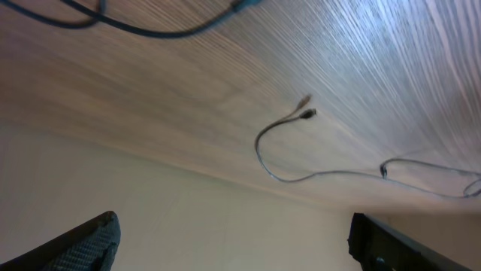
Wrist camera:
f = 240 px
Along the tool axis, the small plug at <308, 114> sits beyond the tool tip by 8.5 inches.
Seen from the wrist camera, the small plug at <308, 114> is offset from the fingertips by 3.4 inches right.
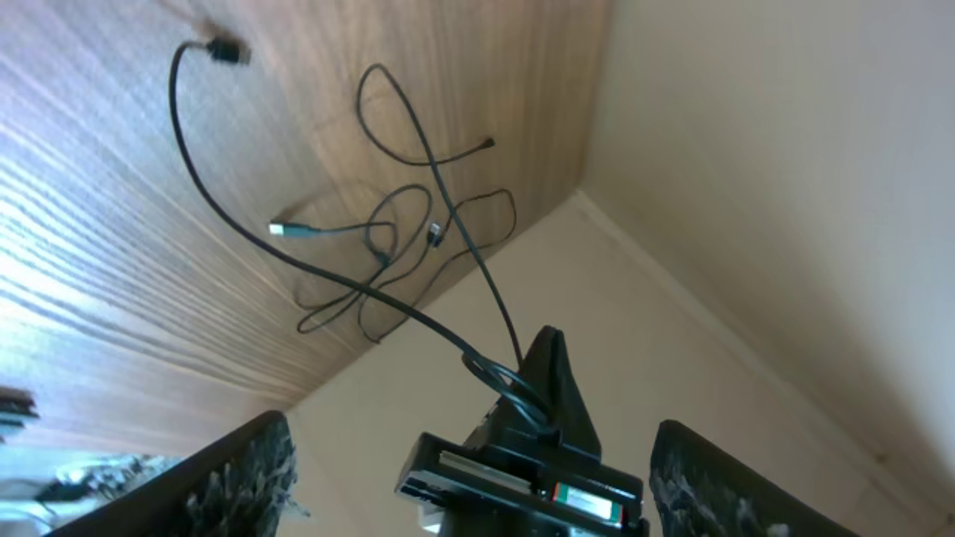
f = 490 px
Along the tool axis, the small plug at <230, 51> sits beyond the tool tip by 11.7 inches.
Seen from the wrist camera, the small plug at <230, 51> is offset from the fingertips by 6.8 inches left.
